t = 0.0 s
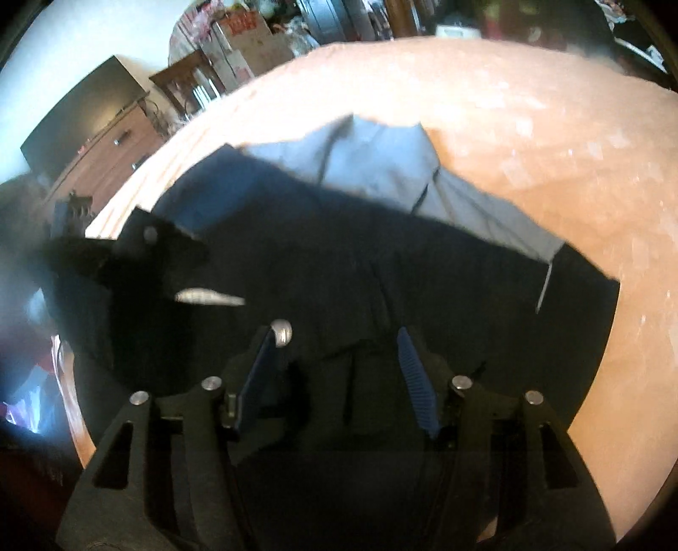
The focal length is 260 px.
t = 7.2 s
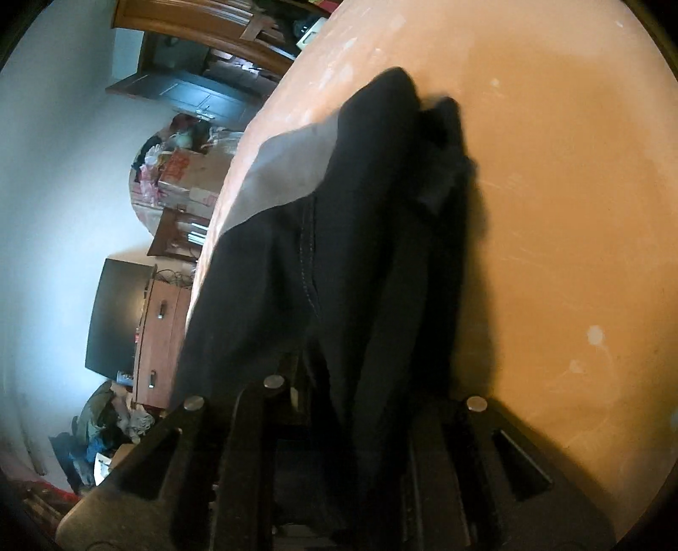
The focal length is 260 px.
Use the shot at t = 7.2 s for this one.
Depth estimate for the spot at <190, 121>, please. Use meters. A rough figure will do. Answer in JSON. {"value_m": 1.75}
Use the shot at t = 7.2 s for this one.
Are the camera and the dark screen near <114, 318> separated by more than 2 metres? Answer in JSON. {"value": false}
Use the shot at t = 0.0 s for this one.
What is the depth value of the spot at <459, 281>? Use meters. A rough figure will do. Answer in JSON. {"value_m": 0.14}
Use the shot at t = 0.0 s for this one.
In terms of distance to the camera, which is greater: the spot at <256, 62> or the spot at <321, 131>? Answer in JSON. {"value": "spot at <256, 62>"}
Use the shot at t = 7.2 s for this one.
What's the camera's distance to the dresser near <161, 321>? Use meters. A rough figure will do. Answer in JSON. {"value_m": 1.25}
